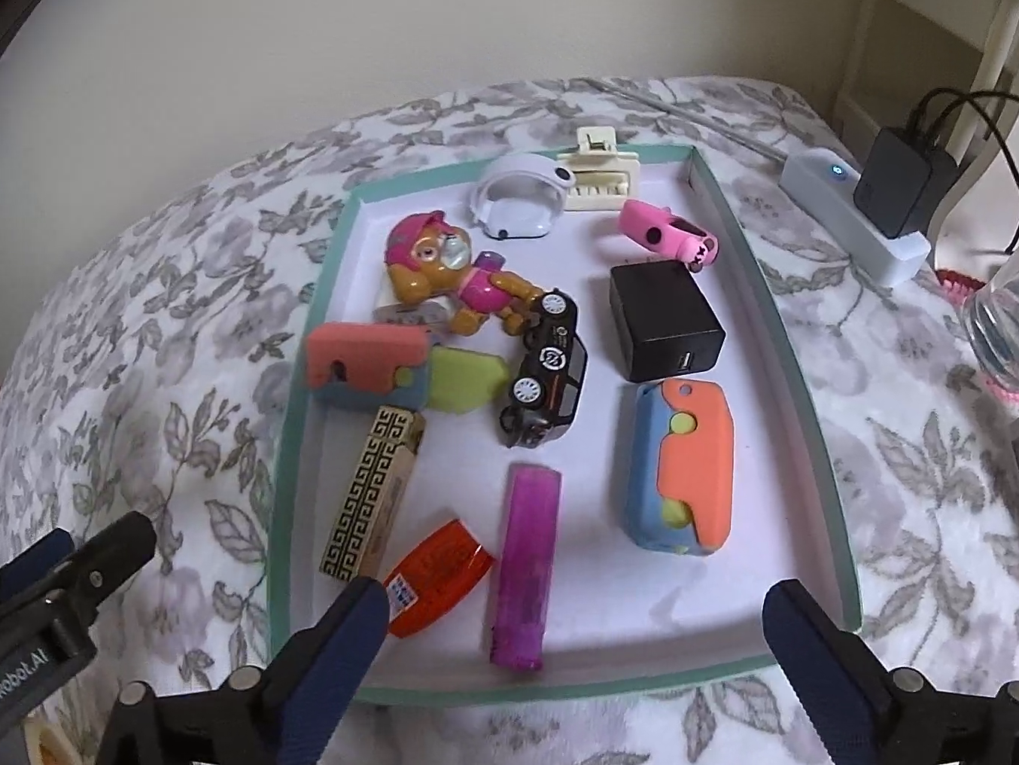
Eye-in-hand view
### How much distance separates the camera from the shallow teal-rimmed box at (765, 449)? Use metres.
Depth: 0.196 metres.

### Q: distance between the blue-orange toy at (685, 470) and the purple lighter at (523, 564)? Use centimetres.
Around 7.1 centimetres.

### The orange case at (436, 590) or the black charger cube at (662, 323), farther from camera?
the black charger cube

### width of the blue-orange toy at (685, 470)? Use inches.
Roughly 1.6 inches.

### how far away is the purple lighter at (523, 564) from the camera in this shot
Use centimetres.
About 17.3 centimetres.

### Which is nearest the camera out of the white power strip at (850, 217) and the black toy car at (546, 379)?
Pretty sure it's the black toy car.

